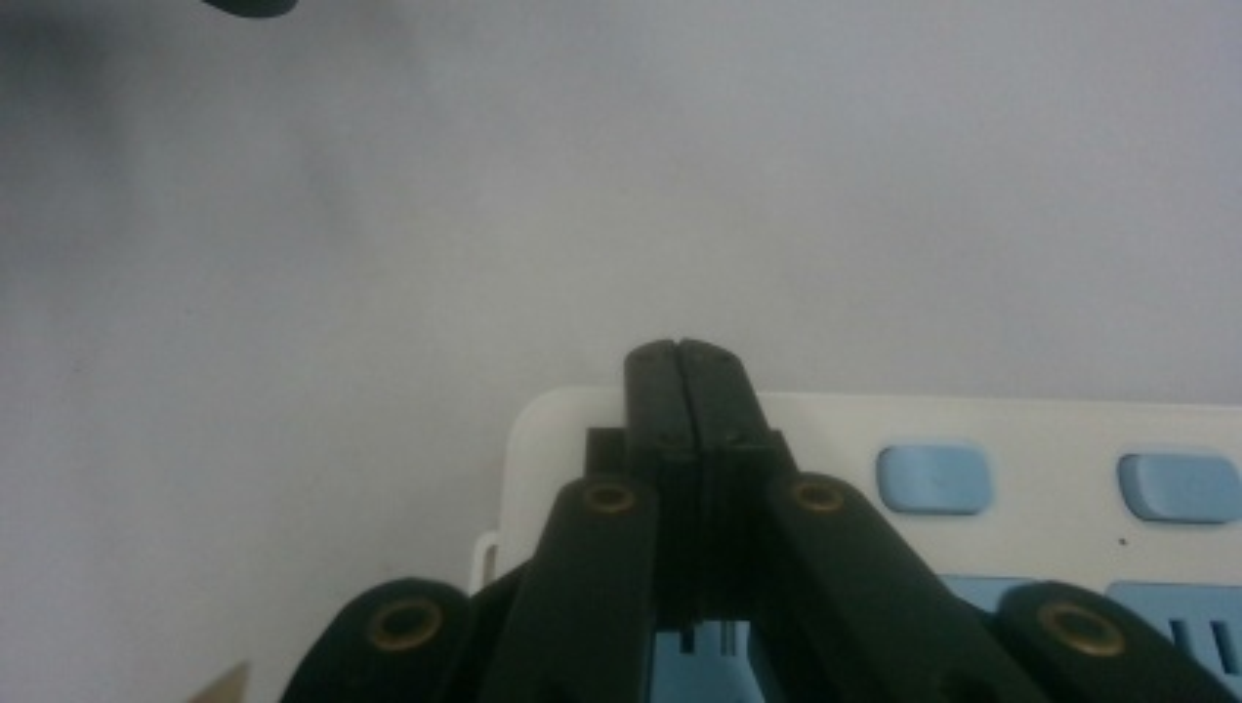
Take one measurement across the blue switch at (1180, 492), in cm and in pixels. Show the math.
Real size ≈ 1.1 cm
Endpoints: (1180, 455), (1180, 519)
Apparent size = 519 − 455 = 64 px
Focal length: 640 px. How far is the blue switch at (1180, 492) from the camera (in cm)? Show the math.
Distance from the camera = focal length × real size ÷ apparent size = 640 × 1.1 ÷ 64 = 11.0 cm
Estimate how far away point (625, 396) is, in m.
0.089
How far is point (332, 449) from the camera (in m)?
0.140
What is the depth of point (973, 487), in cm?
10.7
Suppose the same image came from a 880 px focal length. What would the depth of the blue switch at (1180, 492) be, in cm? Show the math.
Distance from the camera = focal length × real size ÷ apparent size = 880 × 1.1 ÷ 64 = 15.1 cm
